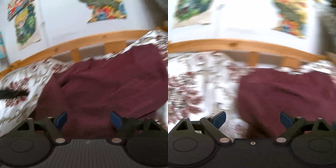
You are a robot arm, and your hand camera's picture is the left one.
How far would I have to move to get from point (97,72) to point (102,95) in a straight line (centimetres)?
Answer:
9.0 centimetres
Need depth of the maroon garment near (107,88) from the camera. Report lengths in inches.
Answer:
10.0 inches
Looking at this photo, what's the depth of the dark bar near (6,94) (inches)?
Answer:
5.8 inches
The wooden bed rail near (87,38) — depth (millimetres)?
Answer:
462 millimetres
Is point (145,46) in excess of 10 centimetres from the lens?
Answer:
yes
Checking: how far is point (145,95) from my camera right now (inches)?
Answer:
6.9 inches
